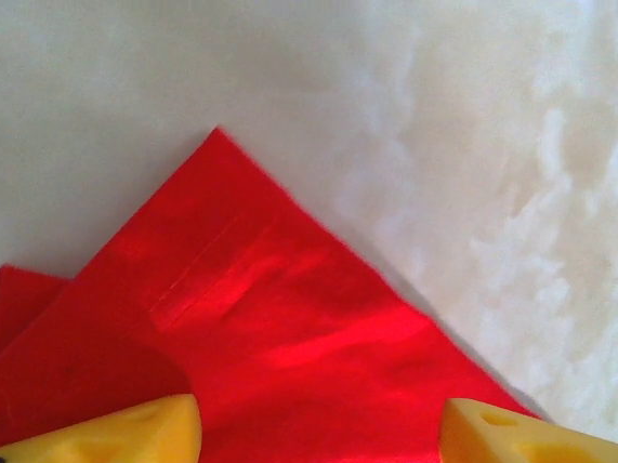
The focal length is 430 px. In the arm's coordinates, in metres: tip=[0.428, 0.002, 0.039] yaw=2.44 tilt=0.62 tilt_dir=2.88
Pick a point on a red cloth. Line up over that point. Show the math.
Red cloth: at (221, 296)
Where the gripper would land: (280, 384)
Offset right in the image: about -0.015 m
Offset up in the image: about 0.025 m
Image right, in the arm's axes = (cos(yaw), sin(yaw)) = (cos(2.44), sin(2.44)) = (-0.764, 0.645)
Image up, in the arm's axes = (-sin(yaw), cos(yaw)) = (-0.645, -0.764)
Move = offset right * image right + offset up * image up = -0.015 * (-0.764, 0.645) + 0.025 * (-0.645, -0.764) = (-0.005, -0.029) m
New position = tip + move = (0.428, 0.002) + (-0.005, -0.029) = (0.423, -0.027) m
Distance to move = sqrt((-0.005)^2 + (-0.029)^2) = 0.029 m
Lined up already (within 0.02 m)? 0.029 >= 0.02, so no
